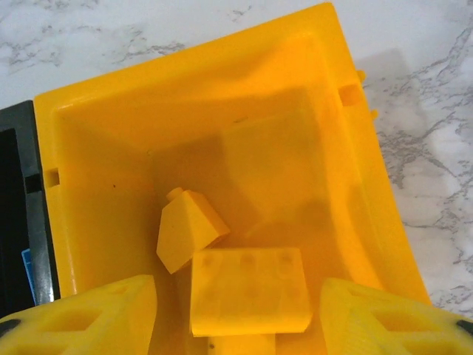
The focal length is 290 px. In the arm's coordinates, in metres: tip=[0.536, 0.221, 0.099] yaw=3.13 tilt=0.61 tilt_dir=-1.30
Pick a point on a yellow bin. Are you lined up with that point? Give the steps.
Yellow bin: pixel (97, 111)
Where the gripper would land if lowered straight down: (250, 278)
Offset right in the picture: about -0.060 m
Offset up in the picture: about 0.066 m
Picture right, in the arm's axes = (cos(yaw), sin(yaw)) = (cos(3.13), sin(3.13)) = (-1.000, 0.012)
Picture up, in the arm's axes = (-sin(yaw), cos(yaw)) = (-0.012, -1.000)
Move = offset right * picture right + offset up * picture up = -0.060 * (-1.000, 0.012) + 0.066 * (-0.012, -1.000) = (0.059, -0.067) m
New position = tip + move = (0.536, 0.221) + (0.059, -0.067) = (0.595, 0.154) m
Length of the move = sqrt(0.059^2 + (-0.067)^2) = 0.089 m
Lined up (within 0.02 m)? 0.089 >= 0.02, so no
